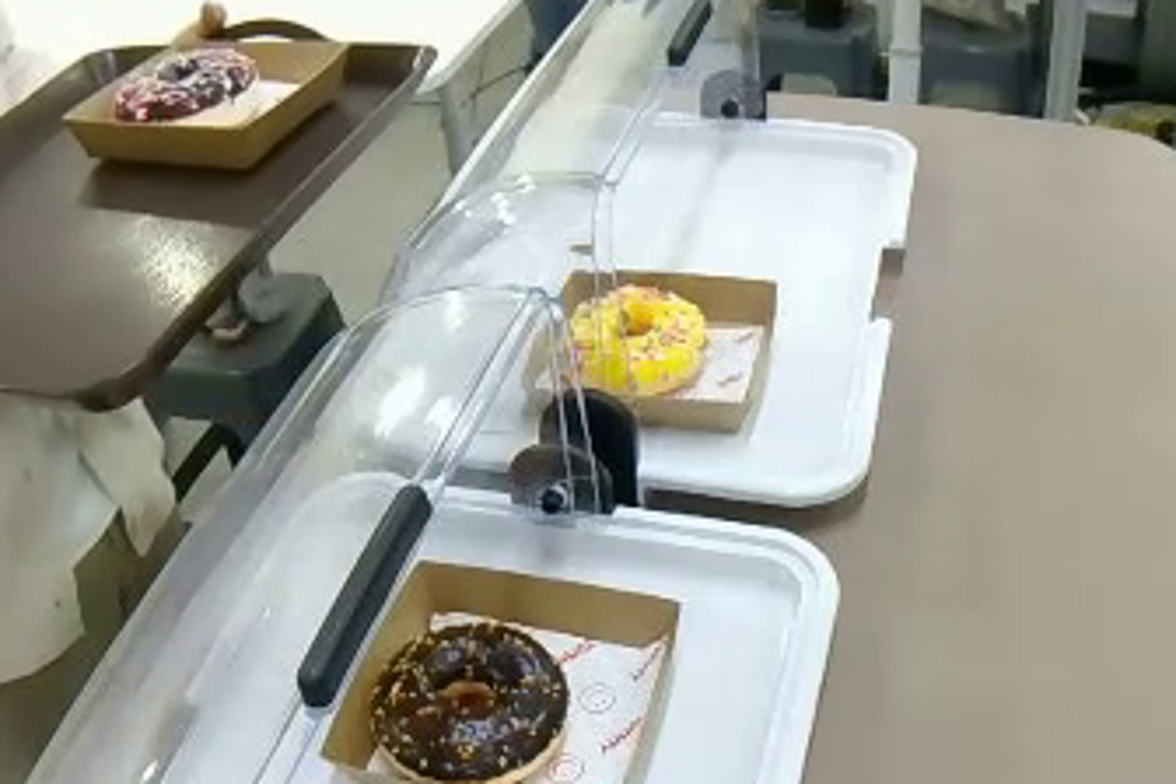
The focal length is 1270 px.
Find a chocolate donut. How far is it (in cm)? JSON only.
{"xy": [467, 712], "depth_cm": 58.4}
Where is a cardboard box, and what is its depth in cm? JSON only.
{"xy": [614, 617], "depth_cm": 63.5}
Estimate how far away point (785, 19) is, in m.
2.530
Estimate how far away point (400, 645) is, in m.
0.625
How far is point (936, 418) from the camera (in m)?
0.761
